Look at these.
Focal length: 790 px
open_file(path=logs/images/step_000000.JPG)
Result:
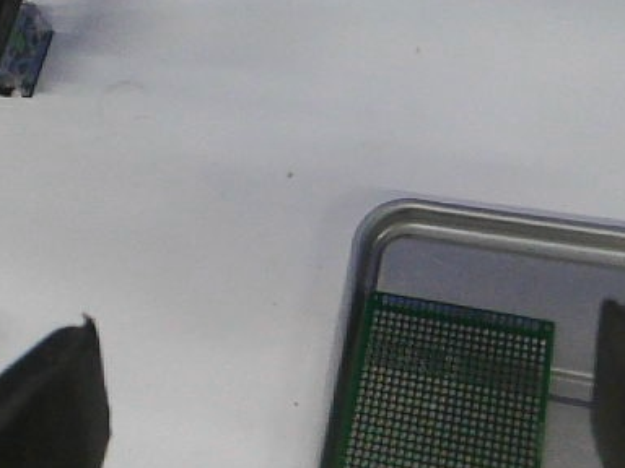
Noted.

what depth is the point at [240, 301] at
0.280 m
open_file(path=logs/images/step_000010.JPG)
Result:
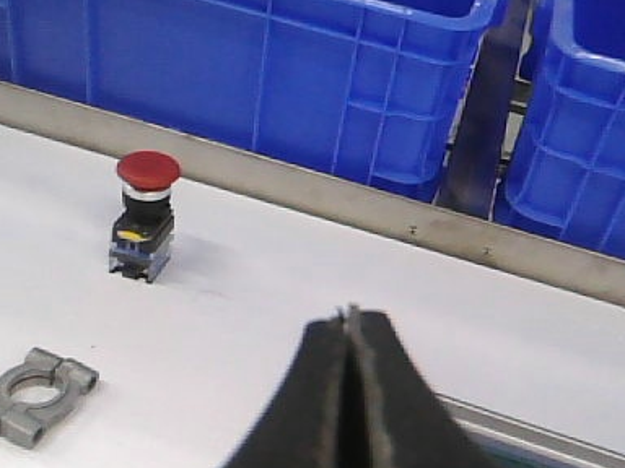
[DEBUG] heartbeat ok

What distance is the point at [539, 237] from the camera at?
0.551 m
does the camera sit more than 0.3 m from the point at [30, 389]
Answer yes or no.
Yes
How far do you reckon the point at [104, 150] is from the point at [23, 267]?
0.147 m
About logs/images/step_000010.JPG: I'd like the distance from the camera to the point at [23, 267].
0.506 m
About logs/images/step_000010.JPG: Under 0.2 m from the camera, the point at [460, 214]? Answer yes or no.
No
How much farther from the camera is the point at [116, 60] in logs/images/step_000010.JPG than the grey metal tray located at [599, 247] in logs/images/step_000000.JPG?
0.327 m
